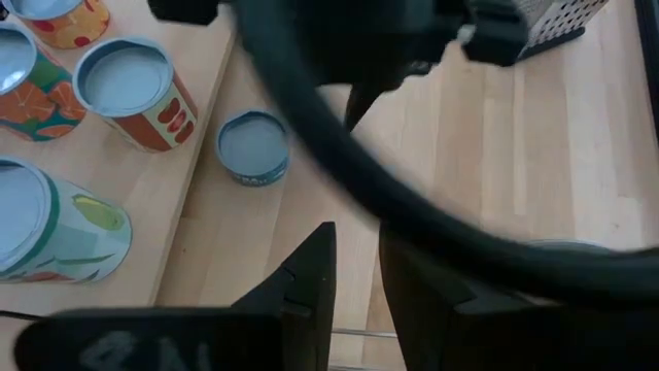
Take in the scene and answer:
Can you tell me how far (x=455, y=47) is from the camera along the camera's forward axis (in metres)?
0.38

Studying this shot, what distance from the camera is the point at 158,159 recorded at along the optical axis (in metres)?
0.26

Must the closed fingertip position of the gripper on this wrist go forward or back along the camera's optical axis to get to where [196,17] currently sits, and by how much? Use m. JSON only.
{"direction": "forward", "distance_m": 0.041}

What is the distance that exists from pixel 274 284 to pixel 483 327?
0.04 m

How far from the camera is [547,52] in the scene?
0.38 metres

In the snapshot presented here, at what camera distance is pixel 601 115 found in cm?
36.0

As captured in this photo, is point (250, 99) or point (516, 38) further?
point (250, 99)

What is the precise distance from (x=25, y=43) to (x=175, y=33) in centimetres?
10.9

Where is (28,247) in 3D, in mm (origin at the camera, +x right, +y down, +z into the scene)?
(-147, 31, 162)

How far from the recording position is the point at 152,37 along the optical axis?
0.978 feet

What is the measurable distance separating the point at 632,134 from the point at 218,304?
45.4 centimetres

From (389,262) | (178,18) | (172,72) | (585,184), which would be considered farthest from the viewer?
(585,184)

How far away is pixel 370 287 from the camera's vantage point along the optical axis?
0.29 m

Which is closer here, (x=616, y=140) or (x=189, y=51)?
(x=189, y=51)

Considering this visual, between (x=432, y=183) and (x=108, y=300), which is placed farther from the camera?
(x=432, y=183)

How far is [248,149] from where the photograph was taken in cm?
29.3

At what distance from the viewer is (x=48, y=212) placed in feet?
0.55

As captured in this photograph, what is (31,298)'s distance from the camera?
22.7cm

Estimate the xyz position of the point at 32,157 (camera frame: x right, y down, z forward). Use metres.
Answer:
(-0.232, -0.022, 0.258)

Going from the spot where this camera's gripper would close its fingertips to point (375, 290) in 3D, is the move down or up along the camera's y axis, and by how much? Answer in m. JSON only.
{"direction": "down", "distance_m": 0.071}

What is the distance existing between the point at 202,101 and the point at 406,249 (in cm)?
25.3

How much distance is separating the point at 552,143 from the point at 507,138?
0.162 ft

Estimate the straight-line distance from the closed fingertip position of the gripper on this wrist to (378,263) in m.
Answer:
0.19

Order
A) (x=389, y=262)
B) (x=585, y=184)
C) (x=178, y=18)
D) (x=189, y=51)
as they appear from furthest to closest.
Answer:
(x=585, y=184) → (x=189, y=51) → (x=178, y=18) → (x=389, y=262)

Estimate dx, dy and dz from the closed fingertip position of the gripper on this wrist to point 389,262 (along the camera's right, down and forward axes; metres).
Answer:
(0.007, 0.003, -0.015)

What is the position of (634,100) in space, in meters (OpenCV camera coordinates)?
(0.345, -0.096, 0.371)

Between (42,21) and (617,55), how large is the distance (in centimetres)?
58.6
